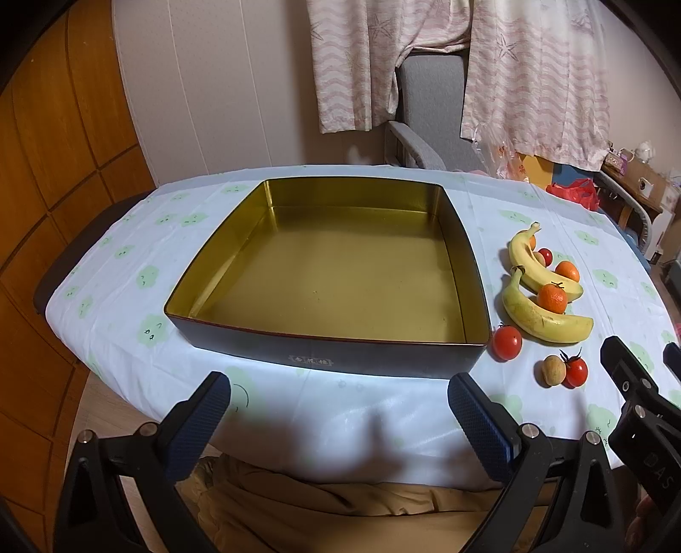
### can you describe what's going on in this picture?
a big open box with a gold inside sits empty on a table covered by a white cloth with green patterns. to its right are bananas, small tomatoes, orange fruits and a brown roundish item. black gripper parts show at the bottom and right, with a grey chair and patterned curtains behind the table.

### I'd like to know the distance between pixel 344,237 and the gold tin at pixel 332,277.
My estimate is 7.7 centimetres.

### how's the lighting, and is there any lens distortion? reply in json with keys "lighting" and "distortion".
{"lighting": "bright enough to see clearly, with some soft shadows", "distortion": "noticeable wide-angle curving"}

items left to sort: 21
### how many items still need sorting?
21 items

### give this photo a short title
empty gold tray beside some fruit

### Checking: how far is pixel 524,280 from my camera right now?
I'd estimate 26.0 centimetres.

### Tell me if the gold tin at pixel 332,277 is beyond 20 centimetres from the camera.
Yes

